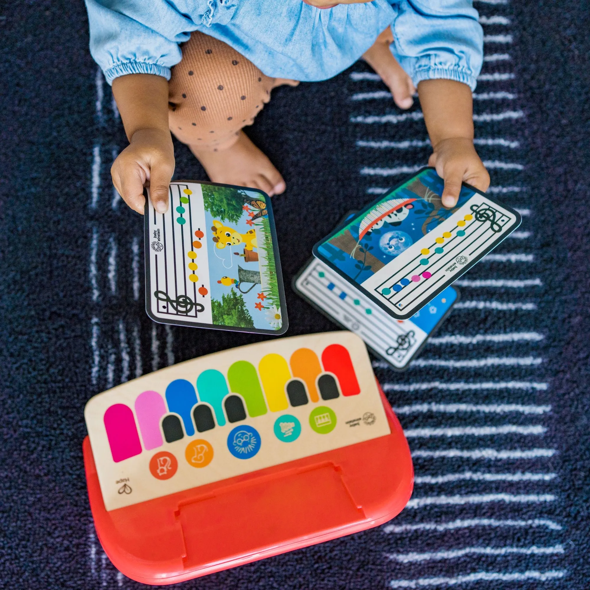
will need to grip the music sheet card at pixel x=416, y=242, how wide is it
9 cm
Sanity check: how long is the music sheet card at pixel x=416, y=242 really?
15 cm
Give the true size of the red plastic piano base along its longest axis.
25 cm
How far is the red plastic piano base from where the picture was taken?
66 cm
